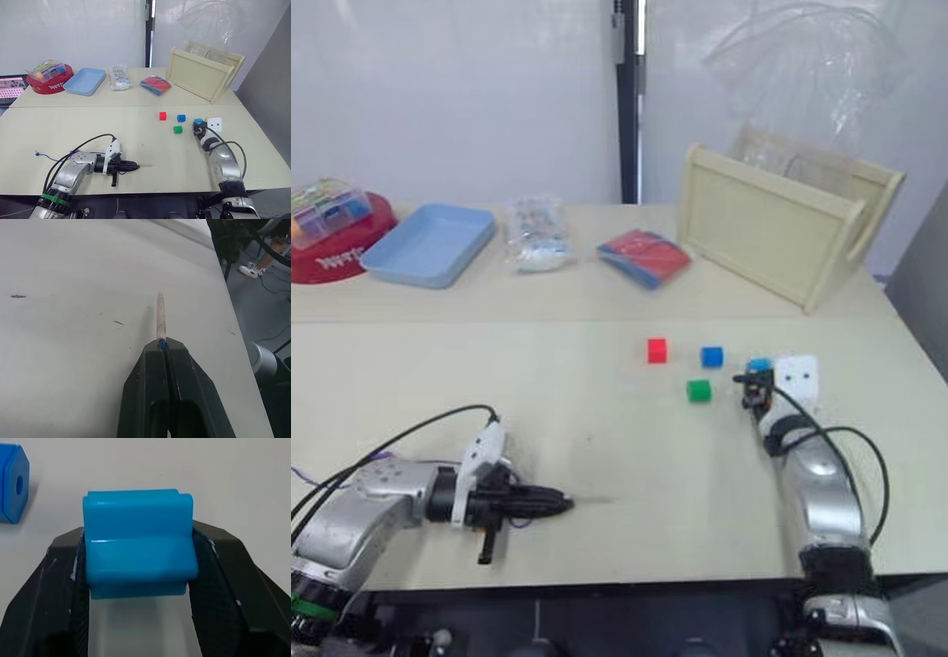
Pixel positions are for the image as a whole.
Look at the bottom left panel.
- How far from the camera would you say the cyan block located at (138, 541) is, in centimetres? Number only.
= 8.4
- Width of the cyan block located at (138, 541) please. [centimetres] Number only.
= 2.9
